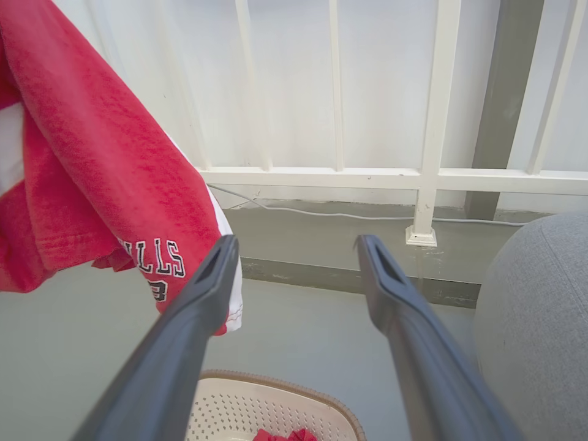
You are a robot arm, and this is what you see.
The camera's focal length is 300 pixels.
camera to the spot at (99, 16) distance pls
I'd say 693 mm.
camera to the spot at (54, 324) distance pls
I'd say 742 mm.
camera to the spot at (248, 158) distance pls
I'd say 1050 mm.
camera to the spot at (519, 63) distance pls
I'd say 655 mm.
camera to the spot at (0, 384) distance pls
I'd say 606 mm.
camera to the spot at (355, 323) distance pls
I'd say 651 mm.
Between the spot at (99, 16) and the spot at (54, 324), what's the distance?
It's about 778 mm.
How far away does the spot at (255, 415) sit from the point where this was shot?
The depth is 453 mm.
